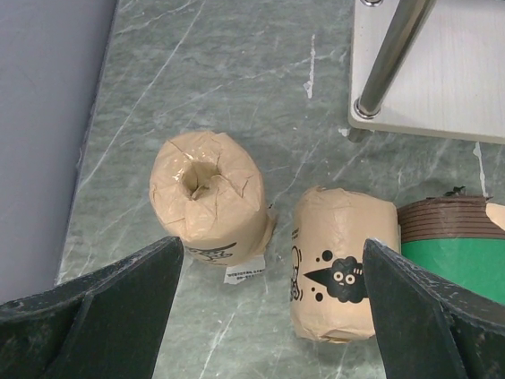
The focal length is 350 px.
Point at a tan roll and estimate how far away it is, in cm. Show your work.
Position in the image: (335, 219)
Endpoints: (338, 342), (349, 192)
Apparent span = sqrt((349 - 338)^2 + (342 - 192)^2) = 150 px
True span: about 13.5 cm
Distance = focal length * true span / apparent span = 350 * 13.5 / 150 = 31.5 cm
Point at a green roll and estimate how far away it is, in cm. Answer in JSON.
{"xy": [460, 237], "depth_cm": 31.7}
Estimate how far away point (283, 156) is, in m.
0.443
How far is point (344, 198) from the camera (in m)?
0.329
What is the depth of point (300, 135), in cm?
45.2
